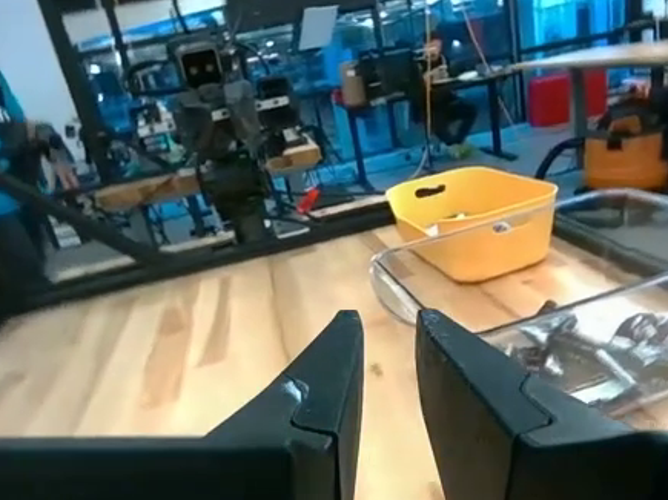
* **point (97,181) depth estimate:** 1.9 m
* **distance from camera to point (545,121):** 4.7 m
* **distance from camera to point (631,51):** 2.8 m
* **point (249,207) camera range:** 0.7 m
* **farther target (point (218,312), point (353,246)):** Point (353,246)
